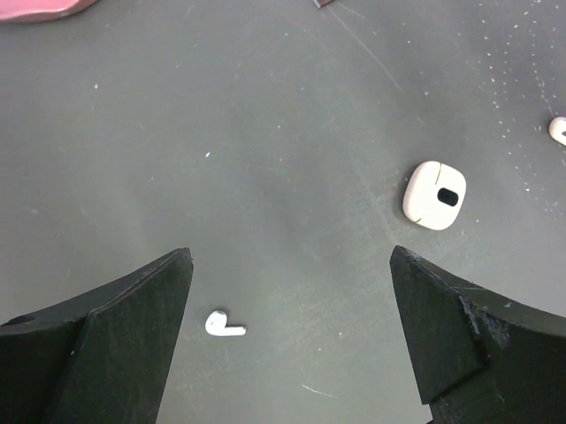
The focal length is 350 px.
**Find the depth of the spot at <65, 278>. Use centimeters.**
About 27.2 cm

**Let me know the depth of the spot at <198, 127>. Use centimeters.**
About 28.5 cm

**I need the actual distance from the spot at <225, 282> to the spot at <279, 294>, not the on-screen one. Use centimeters.**
About 4.5 cm

**Quick one: depth of the spot at <542, 141>? Use centimeters.**
About 30.6 cm

**Find the real distance, not the image one, between the spot at <266, 395> and the spot at <542, 141>. Use centimeters.**
About 32.6 cm

**is the spot at <225, 282> closer than 69 cm to the camera
(Y/N)**
Y

